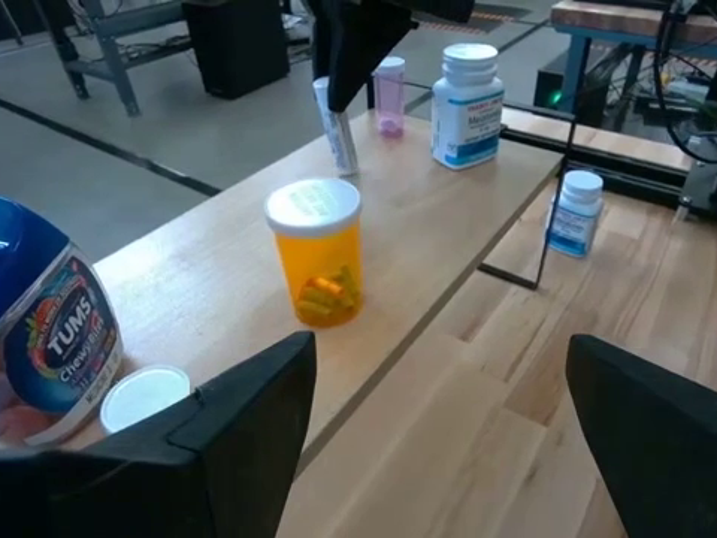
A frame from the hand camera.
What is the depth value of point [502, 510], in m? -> approx. 0.311 m
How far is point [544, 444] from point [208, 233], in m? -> approx. 0.280 m
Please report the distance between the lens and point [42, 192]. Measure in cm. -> approx. 249.4 cm
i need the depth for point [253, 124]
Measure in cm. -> approx. 299.3 cm
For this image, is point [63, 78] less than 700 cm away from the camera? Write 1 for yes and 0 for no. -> 1
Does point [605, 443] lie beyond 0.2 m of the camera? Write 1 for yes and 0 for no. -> 0
